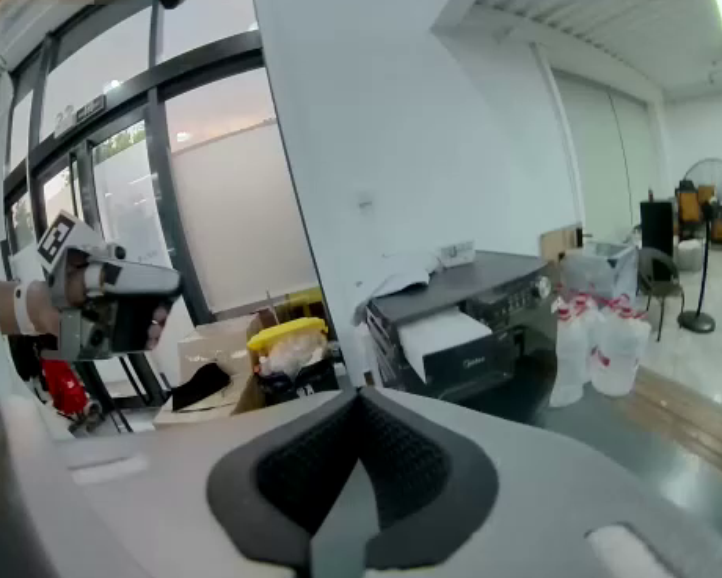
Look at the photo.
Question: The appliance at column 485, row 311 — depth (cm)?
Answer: 61.4 cm.

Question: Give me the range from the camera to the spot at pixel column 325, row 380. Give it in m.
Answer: 1.134 m.

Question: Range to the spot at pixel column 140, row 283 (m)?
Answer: 0.178 m.

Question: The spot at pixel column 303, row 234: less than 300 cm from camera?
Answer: Yes.

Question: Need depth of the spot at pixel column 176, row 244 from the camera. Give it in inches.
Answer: 57.6 in.

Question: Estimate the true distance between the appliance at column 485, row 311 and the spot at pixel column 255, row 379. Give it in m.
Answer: 1.111 m.

